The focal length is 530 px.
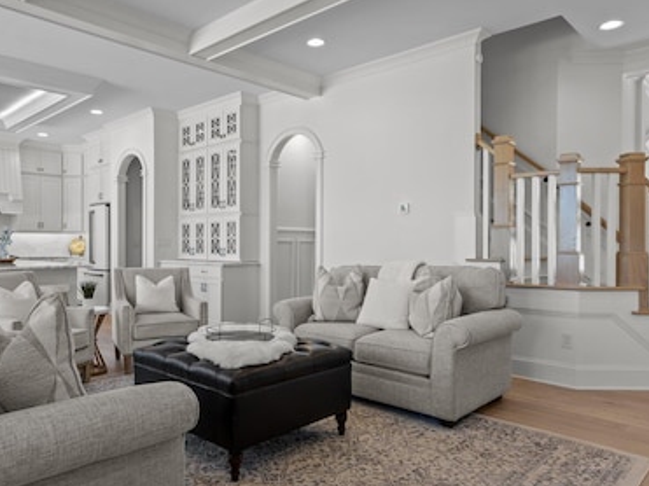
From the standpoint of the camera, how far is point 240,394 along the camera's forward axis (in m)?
2.41

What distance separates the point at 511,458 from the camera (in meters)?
2.84

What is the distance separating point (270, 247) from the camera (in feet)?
21.2

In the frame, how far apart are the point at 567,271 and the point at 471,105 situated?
62.2 inches

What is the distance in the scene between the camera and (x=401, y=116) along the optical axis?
17.2 ft

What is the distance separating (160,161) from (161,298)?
2774 millimetres

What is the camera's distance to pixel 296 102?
20.0ft

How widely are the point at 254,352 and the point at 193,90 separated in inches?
168

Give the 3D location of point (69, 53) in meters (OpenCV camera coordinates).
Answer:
(-2.37, -1.75, 4.73)

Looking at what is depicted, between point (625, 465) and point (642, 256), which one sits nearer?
point (625, 465)

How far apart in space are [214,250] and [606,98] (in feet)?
14.9

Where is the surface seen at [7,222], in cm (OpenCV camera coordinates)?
(-527, -33, 834)

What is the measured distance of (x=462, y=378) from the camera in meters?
3.28

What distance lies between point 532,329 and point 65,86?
5.02m

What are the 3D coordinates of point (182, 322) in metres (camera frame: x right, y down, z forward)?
(-1.26, 0.71, 4.59)

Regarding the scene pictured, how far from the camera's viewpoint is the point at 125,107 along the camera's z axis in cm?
667

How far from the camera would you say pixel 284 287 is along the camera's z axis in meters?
6.73

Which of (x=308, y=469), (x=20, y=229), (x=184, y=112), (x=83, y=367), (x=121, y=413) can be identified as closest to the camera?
(x=121, y=413)

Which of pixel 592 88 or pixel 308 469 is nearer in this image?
pixel 308 469

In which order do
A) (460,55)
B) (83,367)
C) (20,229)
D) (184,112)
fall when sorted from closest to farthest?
(83,367), (460,55), (184,112), (20,229)

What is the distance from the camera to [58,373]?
5.10ft

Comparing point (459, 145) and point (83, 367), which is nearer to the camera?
point (83, 367)

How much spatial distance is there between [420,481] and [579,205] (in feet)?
9.37
